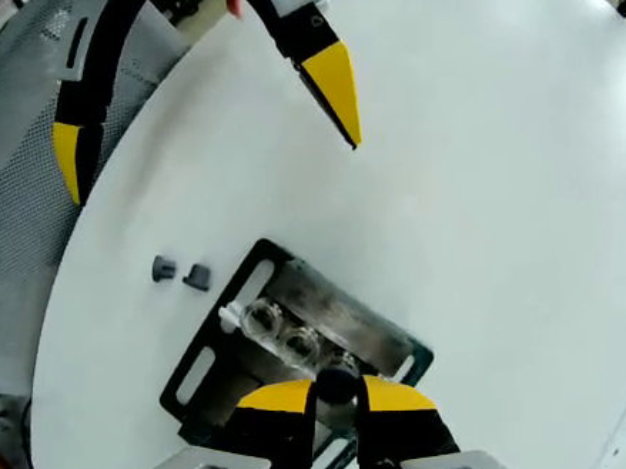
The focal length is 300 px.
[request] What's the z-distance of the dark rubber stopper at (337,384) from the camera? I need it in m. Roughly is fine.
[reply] Approx. 0.12 m
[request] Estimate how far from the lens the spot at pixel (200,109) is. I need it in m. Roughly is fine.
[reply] Approx. 0.22 m
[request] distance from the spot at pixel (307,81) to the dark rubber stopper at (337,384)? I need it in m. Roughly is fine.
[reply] Approx. 0.13 m
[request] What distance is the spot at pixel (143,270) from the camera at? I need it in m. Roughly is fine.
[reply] Approx. 0.20 m
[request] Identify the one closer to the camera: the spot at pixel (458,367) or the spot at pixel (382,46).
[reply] The spot at pixel (458,367)
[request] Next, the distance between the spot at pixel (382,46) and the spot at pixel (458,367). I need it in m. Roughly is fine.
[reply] Approx. 0.26 m
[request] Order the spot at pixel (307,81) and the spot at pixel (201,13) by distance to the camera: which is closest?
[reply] The spot at pixel (307,81)
